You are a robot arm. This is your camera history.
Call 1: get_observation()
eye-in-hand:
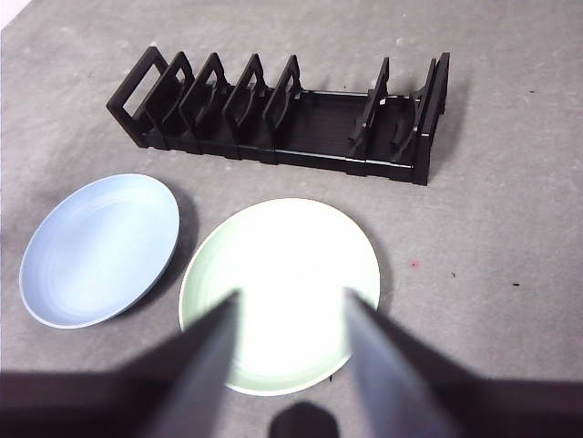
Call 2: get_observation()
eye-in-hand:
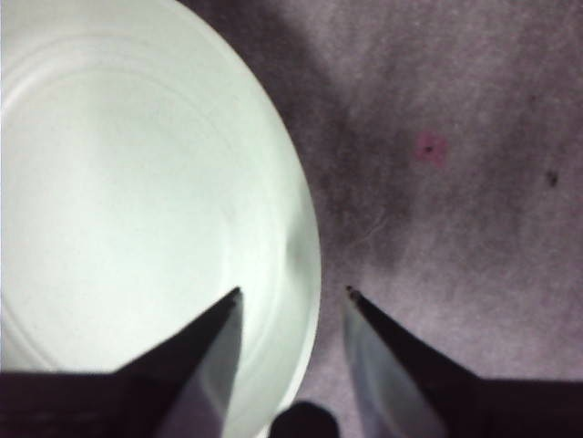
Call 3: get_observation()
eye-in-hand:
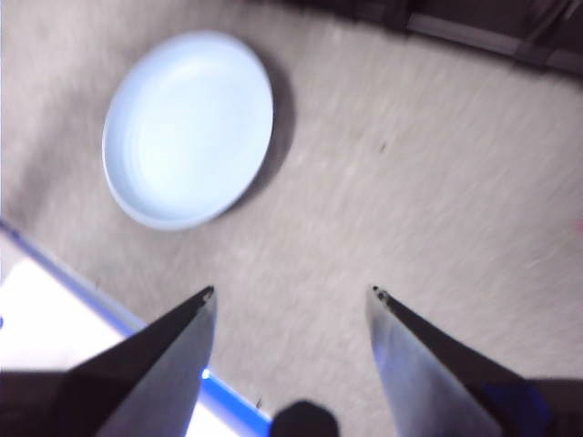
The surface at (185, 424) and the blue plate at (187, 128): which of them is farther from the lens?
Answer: the blue plate at (187, 128)
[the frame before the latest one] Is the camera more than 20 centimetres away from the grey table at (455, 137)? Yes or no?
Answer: no
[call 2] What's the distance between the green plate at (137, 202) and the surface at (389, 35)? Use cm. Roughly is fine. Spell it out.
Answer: twelve centimetres
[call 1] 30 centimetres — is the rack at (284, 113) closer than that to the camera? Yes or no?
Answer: no
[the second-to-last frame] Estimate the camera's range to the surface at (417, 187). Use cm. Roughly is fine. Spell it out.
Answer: fourteen centimetres
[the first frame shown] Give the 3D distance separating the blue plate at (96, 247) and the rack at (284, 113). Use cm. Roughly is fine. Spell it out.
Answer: twenty-eight centimetres
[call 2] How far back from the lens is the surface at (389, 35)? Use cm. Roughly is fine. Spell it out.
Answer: fourteen centimetres
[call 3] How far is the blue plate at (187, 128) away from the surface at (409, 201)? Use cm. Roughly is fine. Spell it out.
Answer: twenty-four centimetres
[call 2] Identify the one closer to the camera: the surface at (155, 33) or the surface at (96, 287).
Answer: the surface at (155, 33)
